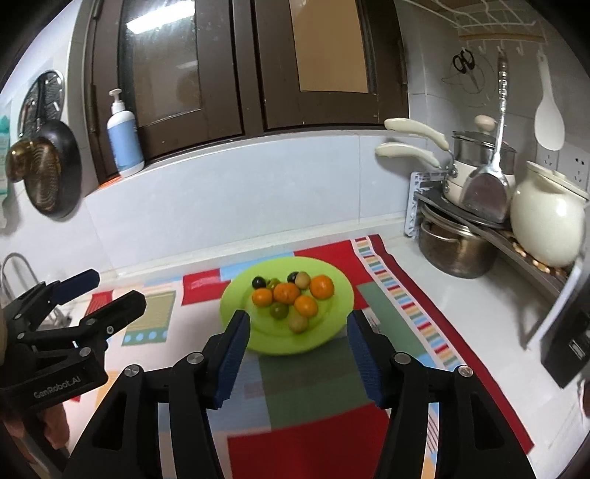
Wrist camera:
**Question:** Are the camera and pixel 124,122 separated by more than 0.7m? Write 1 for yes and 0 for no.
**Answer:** 0

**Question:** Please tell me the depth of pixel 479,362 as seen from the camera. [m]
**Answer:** around 0.221m

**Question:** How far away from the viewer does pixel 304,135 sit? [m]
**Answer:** around 0.394m

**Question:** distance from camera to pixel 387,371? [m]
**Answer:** around 0.071m

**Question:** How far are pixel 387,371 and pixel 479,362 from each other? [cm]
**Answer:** around 29.5cm

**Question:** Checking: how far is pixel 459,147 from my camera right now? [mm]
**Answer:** around 315mm

